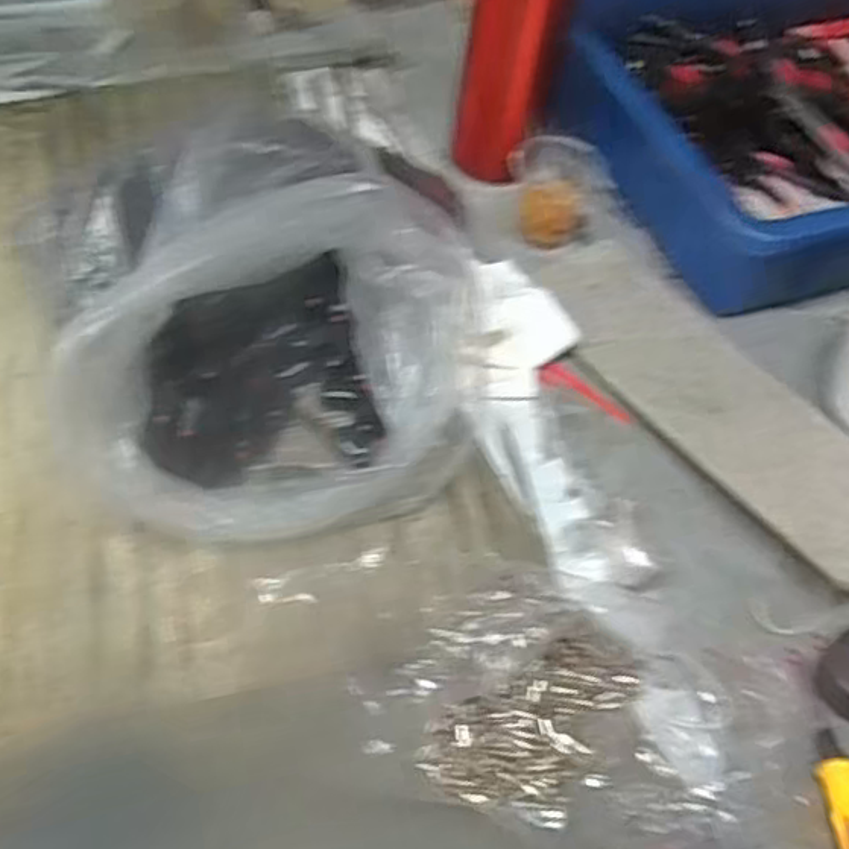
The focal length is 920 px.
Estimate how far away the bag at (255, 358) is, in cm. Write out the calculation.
Edge pixels: (44, 301), (479, 304)
Actual size ≈ 21.2 cm
Size in pixels = √((479 - 44)² + (304 - 301)²) = 435 px
Distance from the camera = focal length × actual size / size in pixels = 920 × 21.2 / 435 = 44.8 cm
